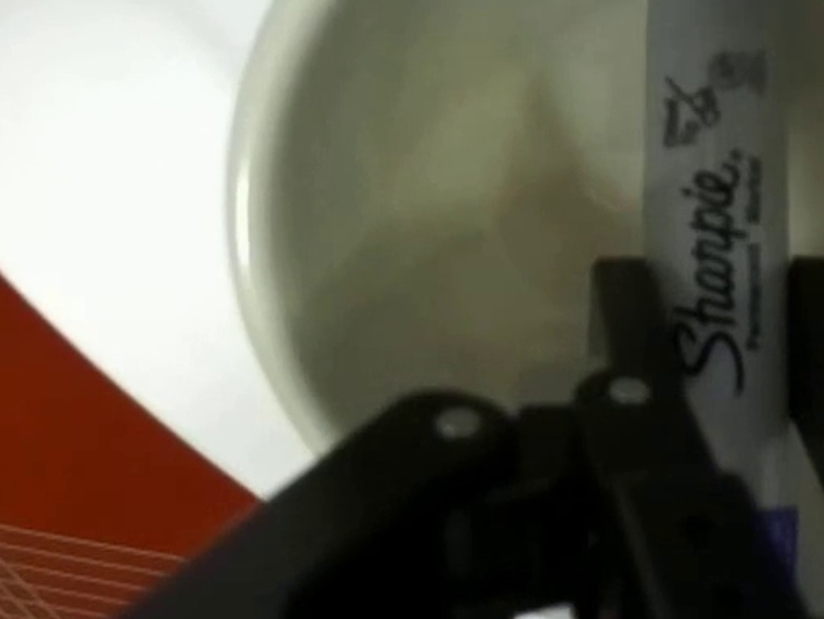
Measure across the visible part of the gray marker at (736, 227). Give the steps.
Real size ≈ 1.9 cm
Opposite edges: (645, 229), (787, 227)
Size in the image = √((787 - 645)² + (229 - 227)²) = 142 px
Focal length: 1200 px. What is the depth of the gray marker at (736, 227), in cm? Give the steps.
Distance from the camera = focal length × real size / size in the image = 1200 × 1.9 / 142 = 16.1 cm
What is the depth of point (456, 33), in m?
0.168
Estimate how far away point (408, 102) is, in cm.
16.6
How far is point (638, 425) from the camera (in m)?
0.120
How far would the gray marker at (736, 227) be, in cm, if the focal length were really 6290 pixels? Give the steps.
Distance from the camera = focal length × real size / size in the image = 6290 × 1.9 / 142 = 84.2 cm
